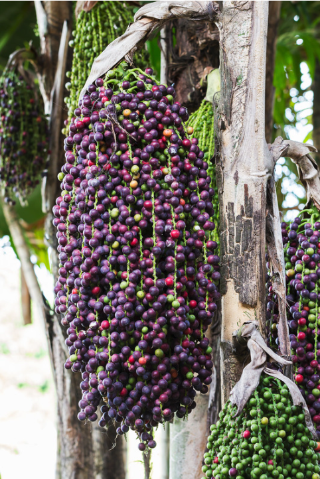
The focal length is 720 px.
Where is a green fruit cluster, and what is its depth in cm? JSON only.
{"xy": [208, 148], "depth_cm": 150.4}
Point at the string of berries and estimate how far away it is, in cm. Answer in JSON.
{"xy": [135, 254], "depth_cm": 122.9}
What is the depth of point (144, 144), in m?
1.285
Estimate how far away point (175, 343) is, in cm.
125.1
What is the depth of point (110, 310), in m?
1.230
